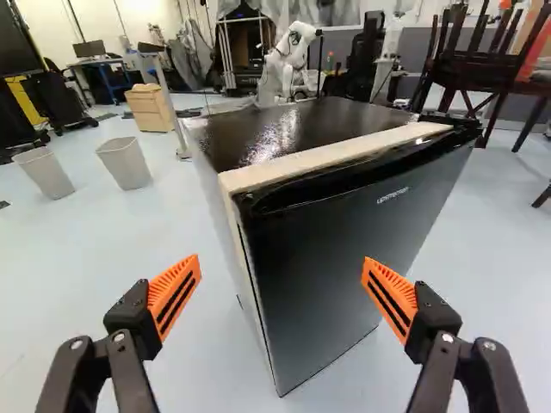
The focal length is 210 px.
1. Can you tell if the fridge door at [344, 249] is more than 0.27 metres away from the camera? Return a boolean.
true
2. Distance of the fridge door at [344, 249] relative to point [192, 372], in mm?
Around 795 millimetres, point to point.
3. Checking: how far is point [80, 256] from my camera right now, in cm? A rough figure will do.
Somewhere near 120 centimetres.
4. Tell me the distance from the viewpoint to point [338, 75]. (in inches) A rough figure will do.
Close to 97 inches.
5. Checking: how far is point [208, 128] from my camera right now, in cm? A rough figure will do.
Depth: 41 centimetres.
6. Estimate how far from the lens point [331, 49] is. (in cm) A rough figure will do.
Estimated at 261 centimetres.
